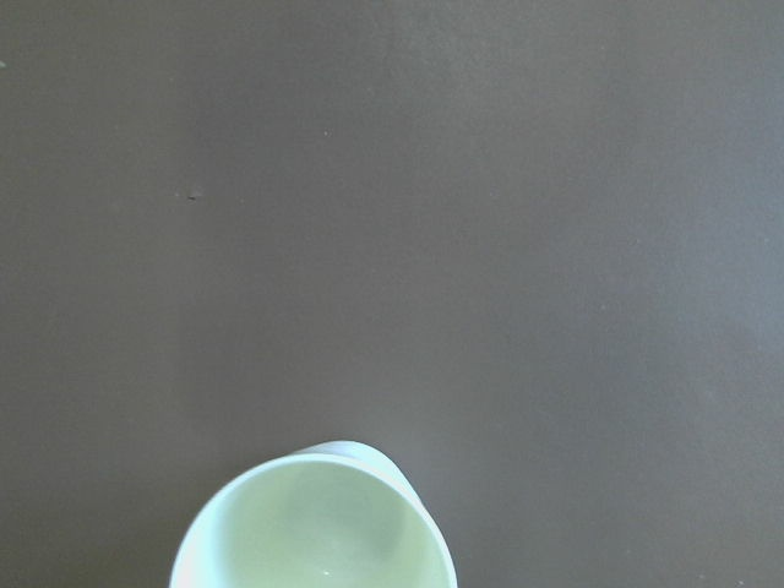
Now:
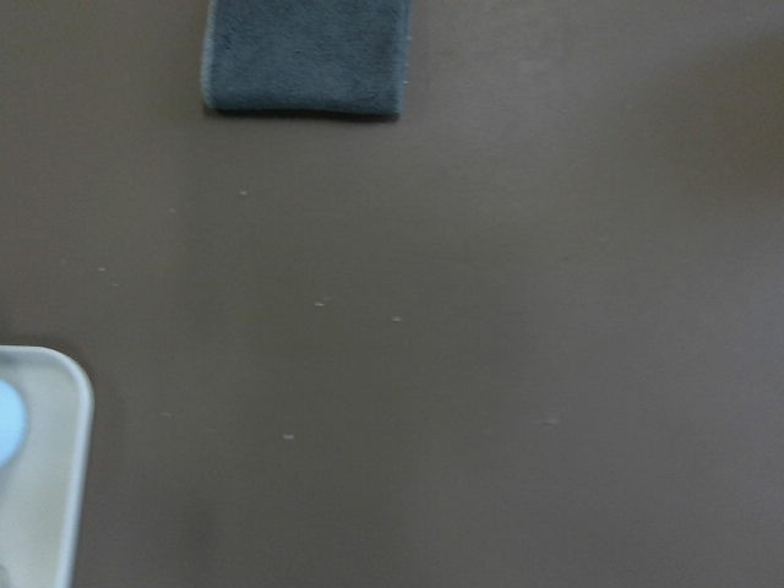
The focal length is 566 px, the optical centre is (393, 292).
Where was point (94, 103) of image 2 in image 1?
out of view
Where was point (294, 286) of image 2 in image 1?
out of view
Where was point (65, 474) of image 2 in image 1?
out of view
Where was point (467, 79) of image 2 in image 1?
out of view
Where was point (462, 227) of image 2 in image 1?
out of view
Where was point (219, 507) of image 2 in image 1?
out of view
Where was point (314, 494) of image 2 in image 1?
out of view
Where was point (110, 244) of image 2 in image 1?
out of view
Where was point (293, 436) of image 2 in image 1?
out of view
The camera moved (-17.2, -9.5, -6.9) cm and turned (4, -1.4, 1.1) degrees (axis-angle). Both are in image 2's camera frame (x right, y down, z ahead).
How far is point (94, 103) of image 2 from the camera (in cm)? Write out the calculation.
Same point in image 1: out of view, so can't triangulate
Estimated depth ~ 35.9 cm
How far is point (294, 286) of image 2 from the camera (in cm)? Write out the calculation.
Same point in image 1: out of view, so can't triangulate
Estimated depth ~ 33.6 cm
